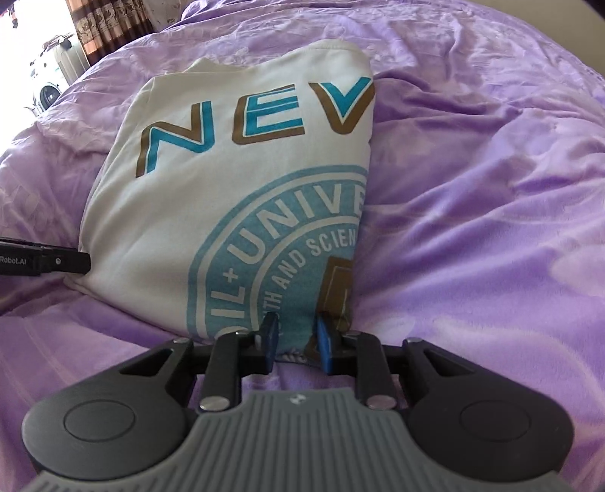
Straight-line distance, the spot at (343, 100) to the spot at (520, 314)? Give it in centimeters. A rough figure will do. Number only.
19
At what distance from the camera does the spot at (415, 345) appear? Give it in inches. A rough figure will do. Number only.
3
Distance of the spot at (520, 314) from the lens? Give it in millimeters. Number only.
90
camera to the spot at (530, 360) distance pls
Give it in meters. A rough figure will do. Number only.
0.07
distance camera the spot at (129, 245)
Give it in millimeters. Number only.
161
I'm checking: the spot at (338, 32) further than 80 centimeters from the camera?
No.
